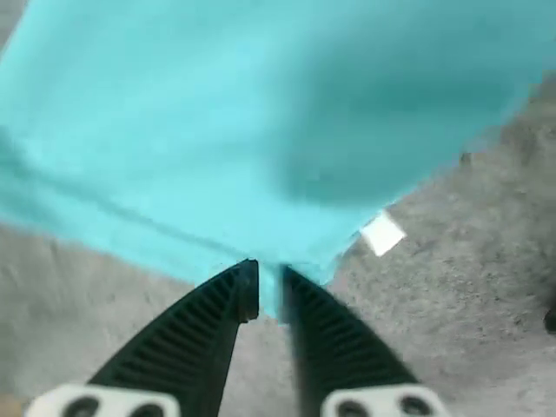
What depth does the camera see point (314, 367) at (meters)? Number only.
0.088
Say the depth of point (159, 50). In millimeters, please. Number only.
148
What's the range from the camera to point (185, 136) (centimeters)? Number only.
15.7
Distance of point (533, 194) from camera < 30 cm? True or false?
true
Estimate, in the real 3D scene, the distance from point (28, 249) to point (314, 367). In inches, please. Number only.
6.9
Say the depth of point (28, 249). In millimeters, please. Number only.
198
